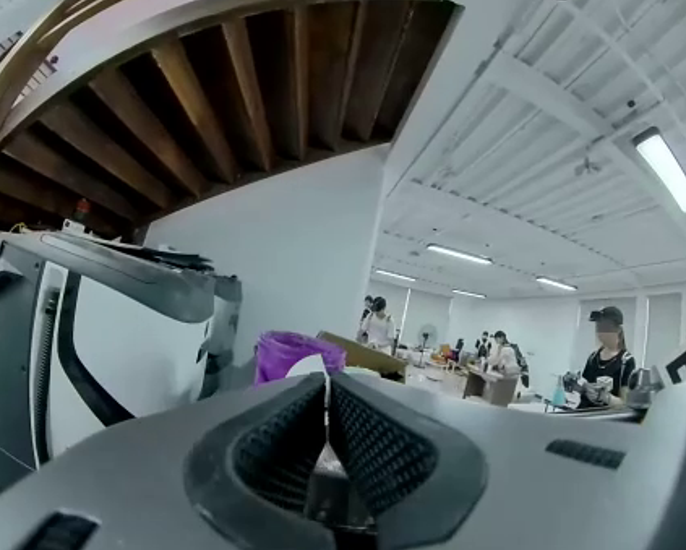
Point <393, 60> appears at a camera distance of 3.4 ft.
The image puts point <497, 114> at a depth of 4.7 ft.
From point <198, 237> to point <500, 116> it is 8.0 ft.
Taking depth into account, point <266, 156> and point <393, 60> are 3.3 ft apart.
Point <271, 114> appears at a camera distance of 4.1 ft.
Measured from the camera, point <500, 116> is 4.7 ft away.
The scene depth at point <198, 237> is 5.3 ft.
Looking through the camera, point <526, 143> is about 5.2 ft away.
